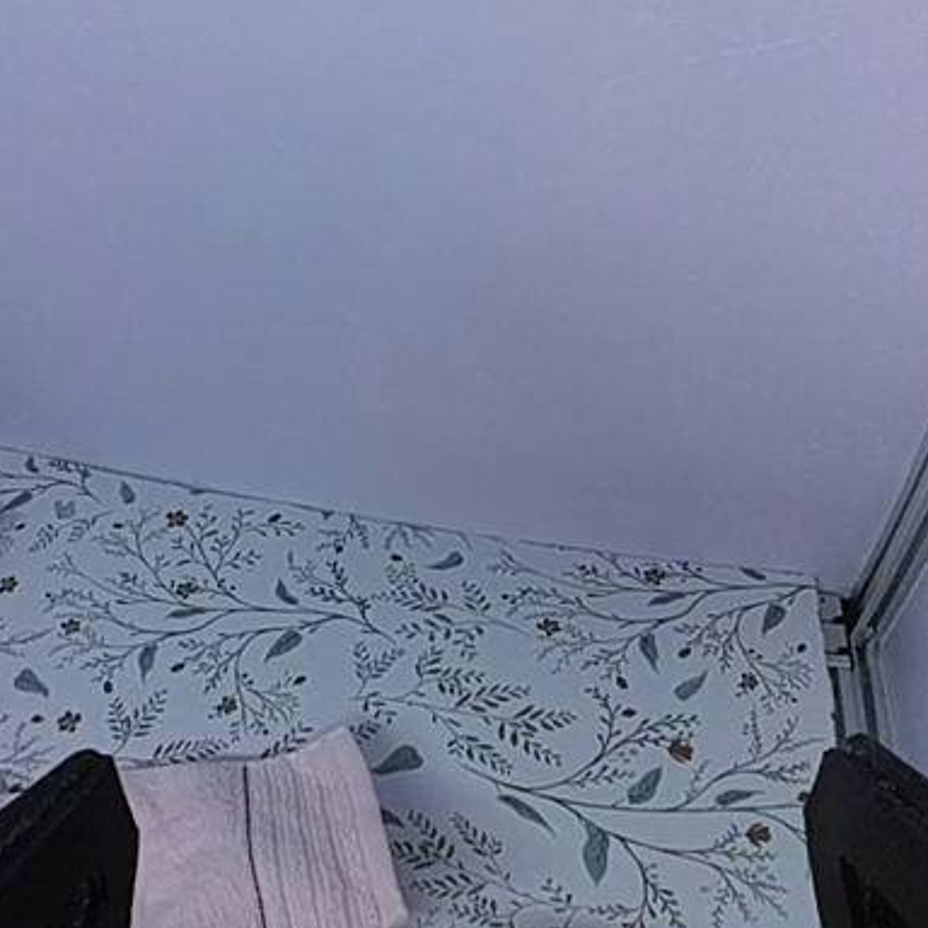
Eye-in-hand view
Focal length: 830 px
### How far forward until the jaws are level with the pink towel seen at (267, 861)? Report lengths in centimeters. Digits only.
15.9

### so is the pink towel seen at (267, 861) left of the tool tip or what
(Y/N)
Y.

